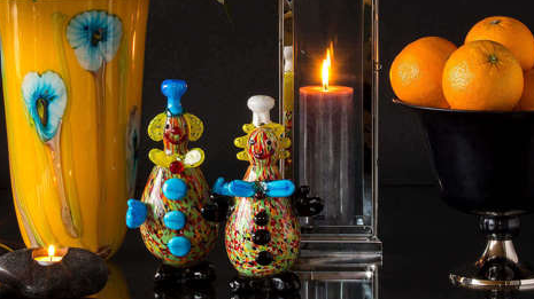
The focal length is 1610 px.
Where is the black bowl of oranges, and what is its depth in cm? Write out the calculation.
Location: (496, 131)
Edge pixels: (487, 18), (510, 289)
Size in pixels = √((510 - 487)² + (289 - 18)²) = 272 px
Actual size ≈ 27.5 cm
Depth = focal length · actual size / size in pixels = 1610 · 27.5 / 272 = 162.8 cm
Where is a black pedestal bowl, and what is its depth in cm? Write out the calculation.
Location: (502, 178)
Edge pixels: (493, 288), (507, 113)
Size in pixels = √((507 - 493)² + (288 - 113)²) = 176 px
Actual size ≈ 17.7 cm
Depth = focal length · actual size / size in pixels = 1610 · 17.7 / 176 = 161.9 cm
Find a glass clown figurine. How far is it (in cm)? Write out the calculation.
Location: (176, 196)
Edge pixels: (171, 79), (178, 281)
Size in pixels = √((178 - 171)² + (281 - 79)²) = 202 px
Actual size ≈ 21.1 cm
Depth = focal length · actual size / size in pixels = 1610 · 21.1 / 202 = 168.2 cm
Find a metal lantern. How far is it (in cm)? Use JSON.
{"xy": [331, 52], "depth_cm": 177.0}
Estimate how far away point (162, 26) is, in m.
2.109
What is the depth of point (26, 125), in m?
1.736
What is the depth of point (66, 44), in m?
1.716
